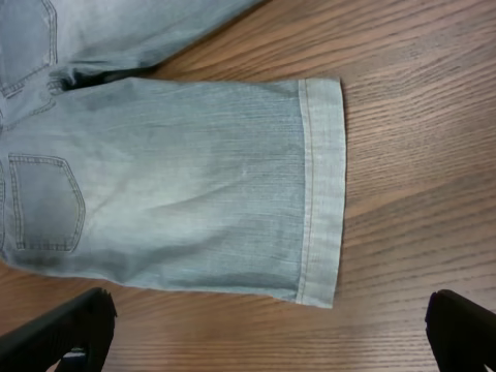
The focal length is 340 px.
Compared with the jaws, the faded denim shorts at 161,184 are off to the left.
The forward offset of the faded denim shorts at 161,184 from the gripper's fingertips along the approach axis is 260 mm.
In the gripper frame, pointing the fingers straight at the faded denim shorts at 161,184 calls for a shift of 120 mm to the left and 81 mm down.
